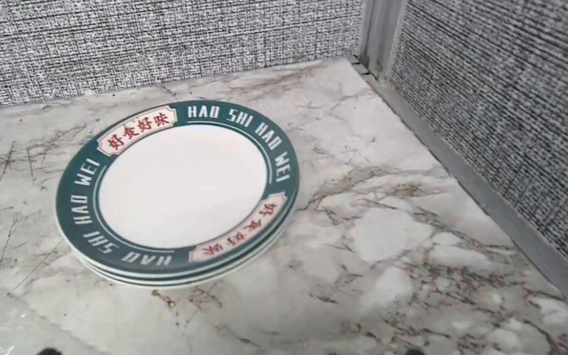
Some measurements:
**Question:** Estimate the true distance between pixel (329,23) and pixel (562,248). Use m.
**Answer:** ~0.325 m

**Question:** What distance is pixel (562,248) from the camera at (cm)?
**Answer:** ~30.4 cm

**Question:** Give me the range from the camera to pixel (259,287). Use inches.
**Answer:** ~8.7 in

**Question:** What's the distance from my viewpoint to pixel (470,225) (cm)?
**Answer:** ~26.1 cm

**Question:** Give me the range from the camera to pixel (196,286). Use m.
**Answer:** ~0.219 m

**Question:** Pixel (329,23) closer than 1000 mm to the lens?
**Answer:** yes

